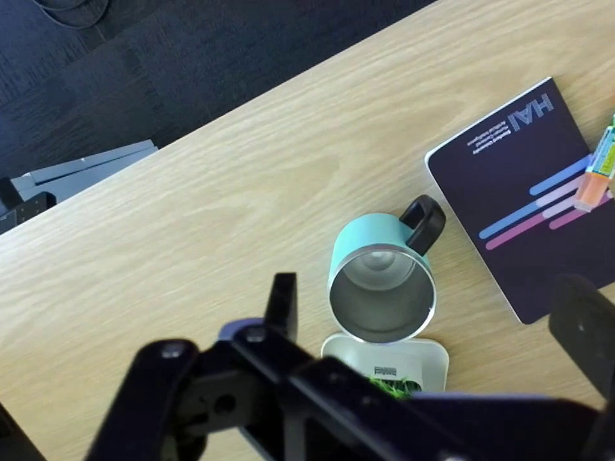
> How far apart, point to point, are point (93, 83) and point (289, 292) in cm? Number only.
127.4
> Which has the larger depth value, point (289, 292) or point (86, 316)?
point (86, 316)
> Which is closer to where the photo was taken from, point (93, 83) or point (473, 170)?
point (473, 170)
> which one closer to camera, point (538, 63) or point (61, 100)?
point (538, 63)
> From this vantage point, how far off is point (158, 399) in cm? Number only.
9.4
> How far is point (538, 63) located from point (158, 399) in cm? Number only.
44.1
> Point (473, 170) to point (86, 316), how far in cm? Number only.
46.2
